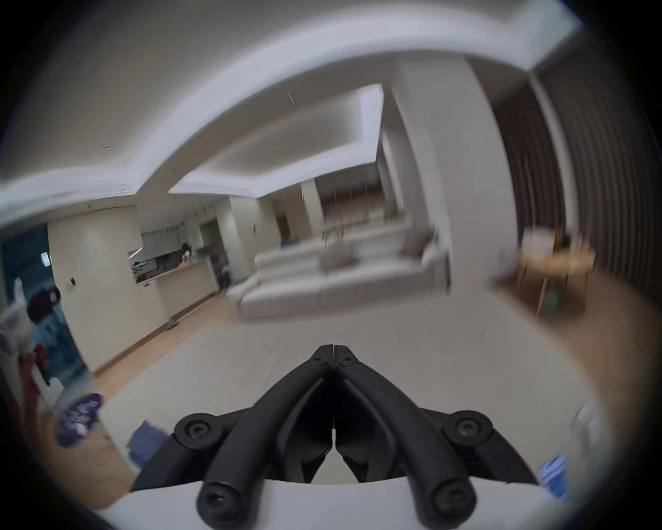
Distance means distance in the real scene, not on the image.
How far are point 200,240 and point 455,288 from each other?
636.6 cm

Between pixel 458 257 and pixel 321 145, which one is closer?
pixel 458 257

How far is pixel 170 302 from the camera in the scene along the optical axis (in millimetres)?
3087

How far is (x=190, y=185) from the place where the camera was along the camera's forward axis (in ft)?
10.211

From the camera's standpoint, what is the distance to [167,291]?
3036mm

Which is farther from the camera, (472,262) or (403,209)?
(403,209)

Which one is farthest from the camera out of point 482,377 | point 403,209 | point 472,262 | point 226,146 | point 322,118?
point 403,209

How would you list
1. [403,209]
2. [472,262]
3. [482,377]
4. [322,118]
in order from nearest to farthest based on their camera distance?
[482,377], [472,262], [322,118], [403,209]

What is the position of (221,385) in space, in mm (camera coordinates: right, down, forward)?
(-482, 531, 676)

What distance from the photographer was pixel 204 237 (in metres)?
5.213

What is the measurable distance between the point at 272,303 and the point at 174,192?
2.839 meters

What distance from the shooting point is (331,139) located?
3.379m

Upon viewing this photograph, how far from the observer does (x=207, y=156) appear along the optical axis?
2.047m

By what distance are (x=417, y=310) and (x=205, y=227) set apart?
612.6cm

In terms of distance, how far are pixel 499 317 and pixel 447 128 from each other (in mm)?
1640

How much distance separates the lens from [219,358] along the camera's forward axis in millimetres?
918

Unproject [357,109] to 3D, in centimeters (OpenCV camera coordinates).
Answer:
(41.6, -246.4, 246.5)

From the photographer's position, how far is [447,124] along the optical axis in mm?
1279

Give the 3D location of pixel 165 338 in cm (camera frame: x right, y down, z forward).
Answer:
(-287.8, 127.9, 247.5)

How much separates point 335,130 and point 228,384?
3.773 m

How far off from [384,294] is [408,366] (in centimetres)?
132.7

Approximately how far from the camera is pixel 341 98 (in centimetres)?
170.6
